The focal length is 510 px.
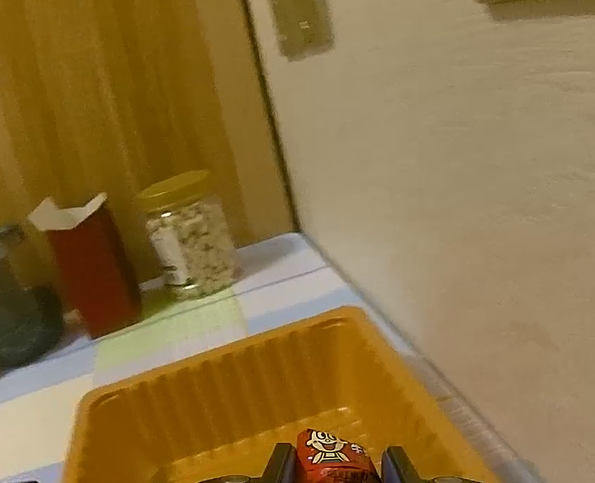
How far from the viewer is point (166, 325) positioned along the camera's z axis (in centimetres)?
57.6

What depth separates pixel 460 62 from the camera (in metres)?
0.24

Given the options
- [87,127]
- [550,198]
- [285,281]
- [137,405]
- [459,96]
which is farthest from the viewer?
[87,127]

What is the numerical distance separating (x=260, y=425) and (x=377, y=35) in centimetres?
28.0

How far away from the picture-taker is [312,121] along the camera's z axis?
21.21 inches

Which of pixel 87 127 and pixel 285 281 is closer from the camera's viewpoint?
pixel 285 281

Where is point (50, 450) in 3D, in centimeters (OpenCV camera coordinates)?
(-22.7, 17.6, 40.3)

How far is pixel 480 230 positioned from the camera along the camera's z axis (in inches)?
10.49

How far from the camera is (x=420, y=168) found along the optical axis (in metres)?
0.32

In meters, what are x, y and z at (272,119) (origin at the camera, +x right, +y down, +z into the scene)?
(-0.036, -0.171, 0.717)

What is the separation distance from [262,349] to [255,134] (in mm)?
427

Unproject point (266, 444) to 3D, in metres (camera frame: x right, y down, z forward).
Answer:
(-0.023, 0.141, 0.346)

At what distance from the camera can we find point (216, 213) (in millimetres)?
625

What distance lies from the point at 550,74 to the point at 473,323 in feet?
0.57

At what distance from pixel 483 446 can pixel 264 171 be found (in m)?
0.52

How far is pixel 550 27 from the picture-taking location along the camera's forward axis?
0.548 ft

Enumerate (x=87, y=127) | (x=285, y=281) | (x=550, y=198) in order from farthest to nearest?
(x=87, y=127), (x=285, y=281), (x=550, y=198)

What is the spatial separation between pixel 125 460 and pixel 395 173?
276 mm

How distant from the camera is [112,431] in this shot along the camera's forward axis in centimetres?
33.2

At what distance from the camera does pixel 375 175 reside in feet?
1.32

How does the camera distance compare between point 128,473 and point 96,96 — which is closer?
point 128,473

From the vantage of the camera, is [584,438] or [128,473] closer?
[584,438]

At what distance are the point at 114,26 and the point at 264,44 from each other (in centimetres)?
20.4
